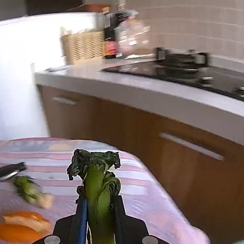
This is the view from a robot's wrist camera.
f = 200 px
Seen from the camera, the green vegetable stalk seen at (100, 203) lies at a depth of 104mm.
The green vegetable stalk seen at (100, 203) and the spot at (150, 6) are 1077mm apart.
A straight line from the spot at (163, 144) to the kitchen counter seen at (199, 99) would be 145mm long.
